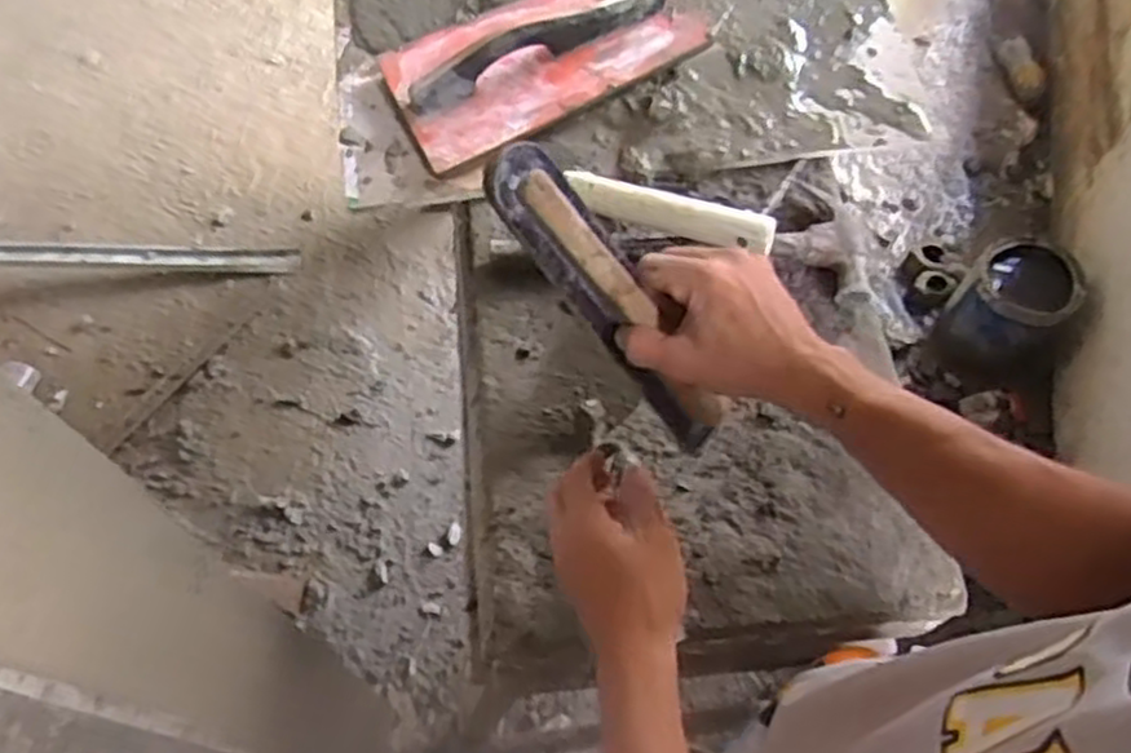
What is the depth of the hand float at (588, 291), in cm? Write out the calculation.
Edge pixels: (498, 153), (717, 428)
Real span ≈ 20.8 cm
Span in the image = √((717 - 498)² + (428 - 153)²) = 352 px
Focal length ≈ 890 px
Distance = focal length × real span / span in the image = 890 × 20.8 / 352 = 52.6 cm
